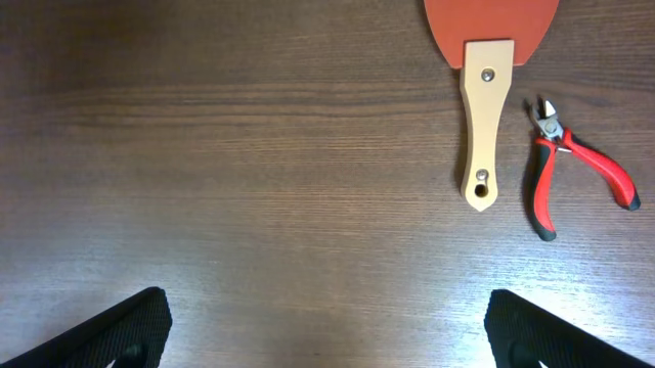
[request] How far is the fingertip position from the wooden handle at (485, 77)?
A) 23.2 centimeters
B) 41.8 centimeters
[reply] A
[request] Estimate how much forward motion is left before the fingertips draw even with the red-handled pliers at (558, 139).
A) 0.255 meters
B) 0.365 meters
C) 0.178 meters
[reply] C
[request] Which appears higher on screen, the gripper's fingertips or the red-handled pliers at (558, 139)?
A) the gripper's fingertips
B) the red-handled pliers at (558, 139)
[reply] B
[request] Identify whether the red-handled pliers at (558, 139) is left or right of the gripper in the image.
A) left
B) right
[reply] B
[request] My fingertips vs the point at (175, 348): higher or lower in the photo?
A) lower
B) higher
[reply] B
